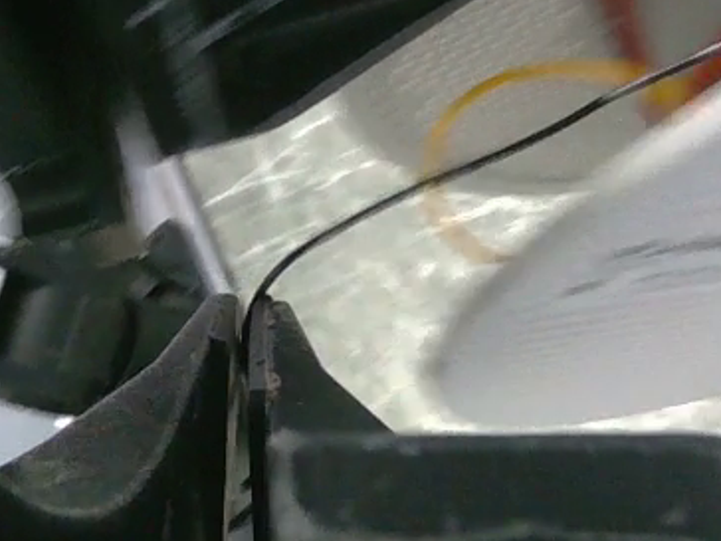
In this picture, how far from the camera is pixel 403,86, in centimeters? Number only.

16.4

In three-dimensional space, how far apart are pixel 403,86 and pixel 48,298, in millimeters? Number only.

272

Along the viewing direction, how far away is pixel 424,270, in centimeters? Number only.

43.9

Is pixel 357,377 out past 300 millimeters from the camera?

Yes.

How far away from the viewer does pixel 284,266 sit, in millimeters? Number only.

478

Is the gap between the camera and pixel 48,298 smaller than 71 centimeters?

Yes.

